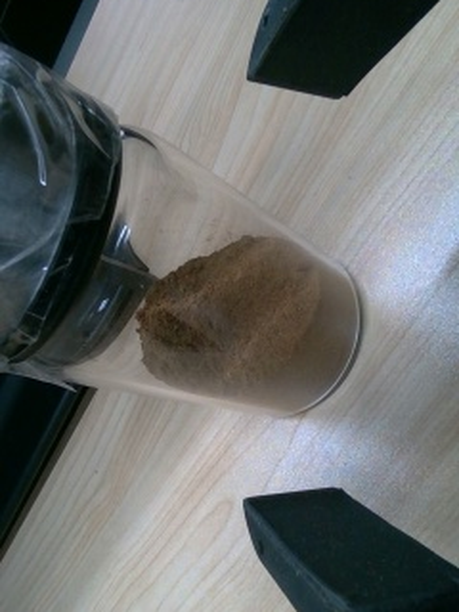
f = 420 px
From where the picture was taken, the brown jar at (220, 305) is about five centimetres away.
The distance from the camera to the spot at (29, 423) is fourteen centimetres.
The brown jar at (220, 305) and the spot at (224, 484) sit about five centimetres from each other.
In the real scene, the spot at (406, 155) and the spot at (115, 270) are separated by six centimetres, point to point.
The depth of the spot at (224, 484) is eight centimetres.
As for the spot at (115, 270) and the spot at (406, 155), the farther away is the spot at (406, 155).
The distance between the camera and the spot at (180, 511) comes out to nine centimetres.
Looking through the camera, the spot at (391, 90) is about eight centimetres away.
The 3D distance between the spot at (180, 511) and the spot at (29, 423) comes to eight centimetres.
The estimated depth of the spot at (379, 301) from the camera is seven centimetres.
